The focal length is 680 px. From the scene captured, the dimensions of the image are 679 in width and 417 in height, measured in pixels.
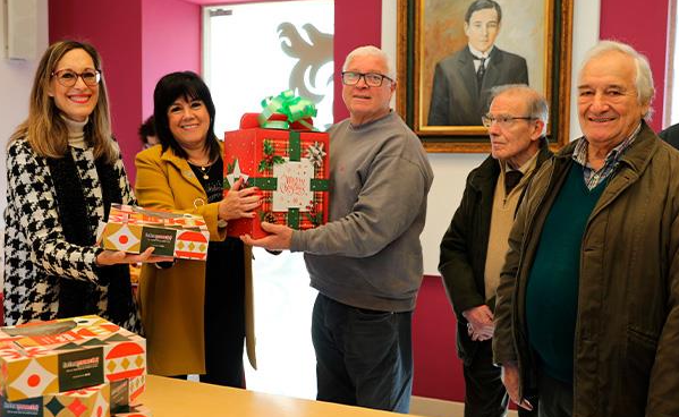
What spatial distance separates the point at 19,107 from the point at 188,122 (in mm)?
2598

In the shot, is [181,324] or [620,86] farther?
[181,324]

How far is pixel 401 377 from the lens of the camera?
2.44 meters

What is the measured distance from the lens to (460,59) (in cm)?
352

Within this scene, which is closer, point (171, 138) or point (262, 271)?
point (171, 138)

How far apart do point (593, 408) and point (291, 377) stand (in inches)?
113

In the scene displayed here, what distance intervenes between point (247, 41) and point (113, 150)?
2709 millimetres

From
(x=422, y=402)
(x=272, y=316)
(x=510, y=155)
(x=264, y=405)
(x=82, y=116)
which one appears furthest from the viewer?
(x=272, y=316)

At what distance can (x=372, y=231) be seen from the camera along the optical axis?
88.2 inches

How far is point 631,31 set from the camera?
10.6 feet

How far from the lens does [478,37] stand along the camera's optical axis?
3.48m

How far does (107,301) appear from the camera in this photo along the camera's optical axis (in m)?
2.04

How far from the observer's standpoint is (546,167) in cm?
193

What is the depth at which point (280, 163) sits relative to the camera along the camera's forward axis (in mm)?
2189

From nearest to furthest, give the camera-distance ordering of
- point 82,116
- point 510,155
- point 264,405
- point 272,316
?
1. point 264,405
2. point 82,116
3. point 510,155
4. point 272,316

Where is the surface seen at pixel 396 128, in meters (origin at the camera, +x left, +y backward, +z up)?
(-0.20, -2.37, 0.28)

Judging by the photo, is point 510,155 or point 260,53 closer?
point 510,155

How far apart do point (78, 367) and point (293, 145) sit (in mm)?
1201

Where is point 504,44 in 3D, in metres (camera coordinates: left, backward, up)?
(-0.83, -3.43, 0.83)

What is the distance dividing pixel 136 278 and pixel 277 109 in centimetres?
112

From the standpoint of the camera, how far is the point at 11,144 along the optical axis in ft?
6.48

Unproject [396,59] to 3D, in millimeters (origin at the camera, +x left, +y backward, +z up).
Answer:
(-303, -3636, 797)

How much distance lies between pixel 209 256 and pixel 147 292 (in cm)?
23
